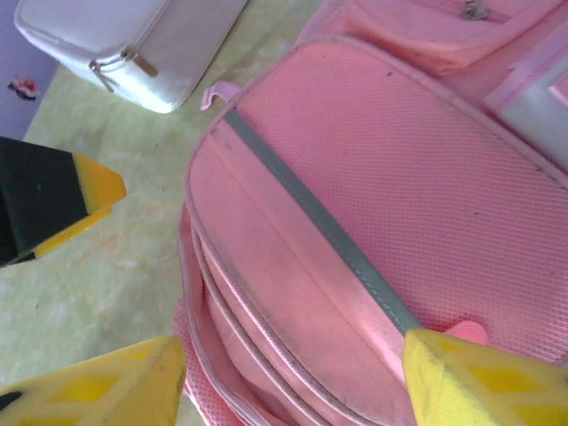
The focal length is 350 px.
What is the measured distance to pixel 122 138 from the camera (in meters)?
0.44

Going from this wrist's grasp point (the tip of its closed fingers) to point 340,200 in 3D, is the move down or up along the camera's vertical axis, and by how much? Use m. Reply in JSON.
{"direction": "up", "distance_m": 0.044}

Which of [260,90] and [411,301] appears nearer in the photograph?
[411,301]

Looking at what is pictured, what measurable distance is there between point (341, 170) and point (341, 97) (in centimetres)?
4.8

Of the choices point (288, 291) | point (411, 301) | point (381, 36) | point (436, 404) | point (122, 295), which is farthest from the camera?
point (122, 295)

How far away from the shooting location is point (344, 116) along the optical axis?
8.00 inches

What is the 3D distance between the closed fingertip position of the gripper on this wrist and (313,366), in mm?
94

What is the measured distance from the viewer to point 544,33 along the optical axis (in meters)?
0.18

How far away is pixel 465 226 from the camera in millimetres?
165

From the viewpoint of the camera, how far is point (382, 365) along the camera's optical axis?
165 mm

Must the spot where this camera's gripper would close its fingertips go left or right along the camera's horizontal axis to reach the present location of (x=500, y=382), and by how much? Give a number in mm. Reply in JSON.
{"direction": "right", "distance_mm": 41}

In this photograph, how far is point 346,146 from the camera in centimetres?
19.7

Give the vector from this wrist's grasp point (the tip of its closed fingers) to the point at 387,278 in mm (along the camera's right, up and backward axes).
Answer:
(48, 4, -78)

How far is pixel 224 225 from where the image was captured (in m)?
0.21

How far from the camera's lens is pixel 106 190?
0.20 meters

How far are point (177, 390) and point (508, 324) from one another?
14.0 cm

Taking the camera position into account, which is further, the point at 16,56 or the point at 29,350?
the point at 16,56

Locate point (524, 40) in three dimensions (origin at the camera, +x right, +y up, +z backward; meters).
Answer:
(0.126, 0.092, -0.182)

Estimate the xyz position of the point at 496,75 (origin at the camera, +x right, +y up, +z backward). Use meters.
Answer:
(0.111, 0.073, -0.181)

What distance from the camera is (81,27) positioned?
366mm

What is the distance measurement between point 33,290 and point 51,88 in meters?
0.31

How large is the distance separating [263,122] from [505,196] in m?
0.14

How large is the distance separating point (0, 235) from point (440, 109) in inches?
9.02

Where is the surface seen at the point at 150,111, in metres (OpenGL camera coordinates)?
(-0.171, 0.128, -0.431)

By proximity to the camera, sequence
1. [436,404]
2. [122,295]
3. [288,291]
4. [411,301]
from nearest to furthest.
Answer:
1. [436,404]
2. [411,301]
3. [288,291]
4. [122,295]

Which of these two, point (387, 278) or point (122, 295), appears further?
point (122, 295)

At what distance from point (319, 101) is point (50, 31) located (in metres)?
0.37
